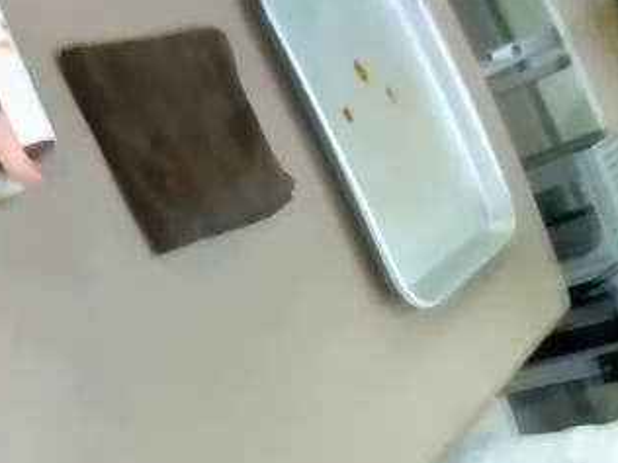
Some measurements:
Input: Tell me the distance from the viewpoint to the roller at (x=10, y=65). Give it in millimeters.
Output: approx. 374 mm
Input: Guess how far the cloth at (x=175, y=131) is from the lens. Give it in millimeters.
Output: approx. 517 mm
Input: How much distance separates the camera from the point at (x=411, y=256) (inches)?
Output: approx. 28.2 in
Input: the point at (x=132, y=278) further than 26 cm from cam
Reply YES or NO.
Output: YES
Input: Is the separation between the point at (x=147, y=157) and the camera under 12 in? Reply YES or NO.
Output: NO
